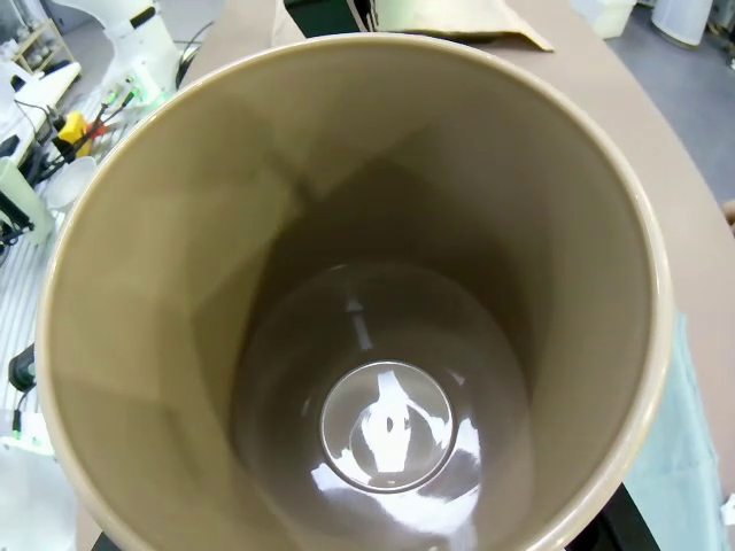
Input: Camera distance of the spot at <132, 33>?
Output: Approximately 585 millimetres.
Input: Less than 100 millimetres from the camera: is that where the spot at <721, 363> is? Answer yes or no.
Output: no
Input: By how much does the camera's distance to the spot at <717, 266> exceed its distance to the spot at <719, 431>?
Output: By about 61 millimetres.
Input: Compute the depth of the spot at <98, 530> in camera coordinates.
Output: It's roughly 224 millimetres from the lens.
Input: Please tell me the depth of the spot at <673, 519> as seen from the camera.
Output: About 180 millimetres from the camera.
